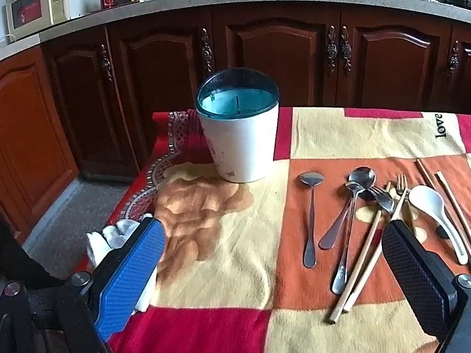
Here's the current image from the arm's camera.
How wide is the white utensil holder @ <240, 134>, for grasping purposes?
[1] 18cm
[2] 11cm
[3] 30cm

[2] 11cm

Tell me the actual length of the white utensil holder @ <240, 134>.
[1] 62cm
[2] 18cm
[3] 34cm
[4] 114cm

[2] 18cm

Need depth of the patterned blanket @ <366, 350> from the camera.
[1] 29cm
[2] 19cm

[2] 19cm

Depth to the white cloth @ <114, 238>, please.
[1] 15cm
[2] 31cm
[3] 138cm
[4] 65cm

[2] 31cm

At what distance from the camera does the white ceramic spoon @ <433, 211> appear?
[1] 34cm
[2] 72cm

[1] 34cm

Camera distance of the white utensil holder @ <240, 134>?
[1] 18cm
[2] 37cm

[2] 37cm

